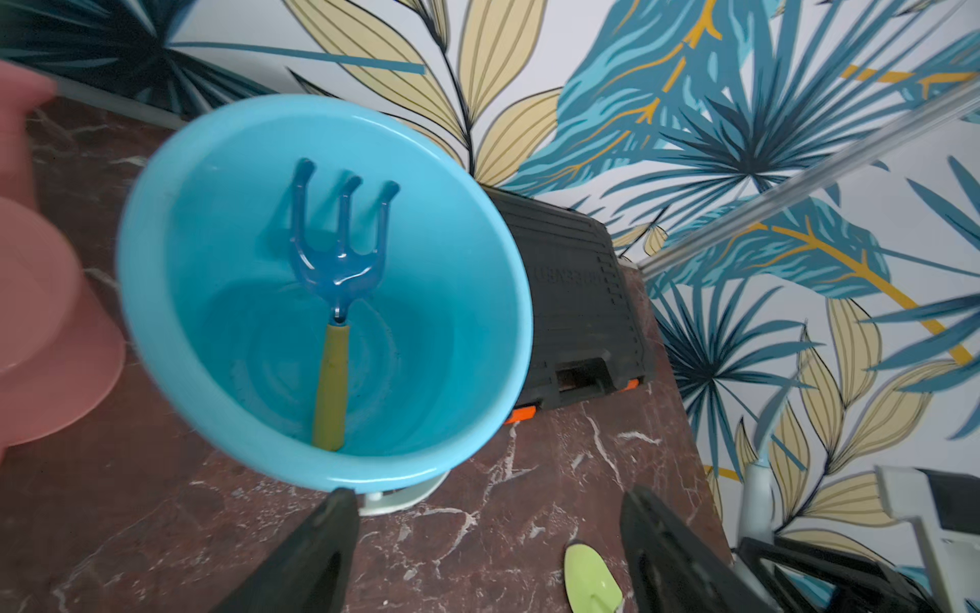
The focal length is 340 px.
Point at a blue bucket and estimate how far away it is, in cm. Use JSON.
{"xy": [249, 364], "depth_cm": 28.6}
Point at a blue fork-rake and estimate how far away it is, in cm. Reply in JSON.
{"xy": [338, 273], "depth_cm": 26.1}
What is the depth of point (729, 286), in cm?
72.7
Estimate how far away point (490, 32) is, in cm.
33.2
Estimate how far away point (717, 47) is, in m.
0.391
